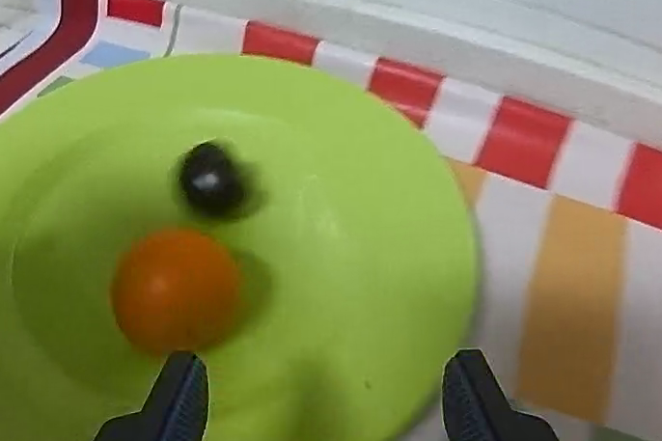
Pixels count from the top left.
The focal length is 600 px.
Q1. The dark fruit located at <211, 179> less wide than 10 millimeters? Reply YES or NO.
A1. NO.

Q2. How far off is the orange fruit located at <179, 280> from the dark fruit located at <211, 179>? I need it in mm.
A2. 55 millimeters.

